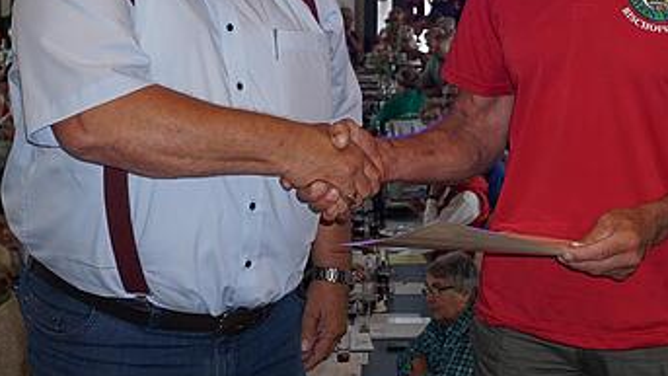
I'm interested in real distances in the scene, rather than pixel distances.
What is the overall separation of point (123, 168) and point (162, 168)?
59 mm

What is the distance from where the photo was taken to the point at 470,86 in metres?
2.51

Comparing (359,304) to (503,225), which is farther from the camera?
(359,304)

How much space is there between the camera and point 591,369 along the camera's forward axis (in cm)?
235

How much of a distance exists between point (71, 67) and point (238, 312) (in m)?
0.50

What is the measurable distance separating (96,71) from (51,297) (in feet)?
1.38

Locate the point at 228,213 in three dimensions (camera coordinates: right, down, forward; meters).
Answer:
(-0.15, 0.04, 2.12)

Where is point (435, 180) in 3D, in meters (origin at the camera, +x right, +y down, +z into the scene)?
(0.18, -0.01, 2.46)

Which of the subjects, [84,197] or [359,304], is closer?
[84,197]

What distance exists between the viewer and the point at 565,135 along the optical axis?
225 centimetres

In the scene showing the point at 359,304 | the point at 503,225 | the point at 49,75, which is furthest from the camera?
the point at 359,304

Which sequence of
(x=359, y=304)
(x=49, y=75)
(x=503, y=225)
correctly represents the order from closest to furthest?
(x=49, y=75) → (x=503, y=225) → (x=359, y=304)

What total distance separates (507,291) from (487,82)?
0.37 meters

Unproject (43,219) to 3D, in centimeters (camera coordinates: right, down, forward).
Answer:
(-42, 4, 210)

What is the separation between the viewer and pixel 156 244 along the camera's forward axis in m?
2.09

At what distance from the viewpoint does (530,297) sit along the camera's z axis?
2364mm

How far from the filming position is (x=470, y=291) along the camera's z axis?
560cm

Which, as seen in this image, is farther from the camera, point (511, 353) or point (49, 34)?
point (511, 353)

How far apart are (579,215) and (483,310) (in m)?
0.30

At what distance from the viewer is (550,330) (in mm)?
2352

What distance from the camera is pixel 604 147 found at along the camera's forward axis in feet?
7.31

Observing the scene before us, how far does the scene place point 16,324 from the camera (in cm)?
561

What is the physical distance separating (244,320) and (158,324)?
143 millimetres
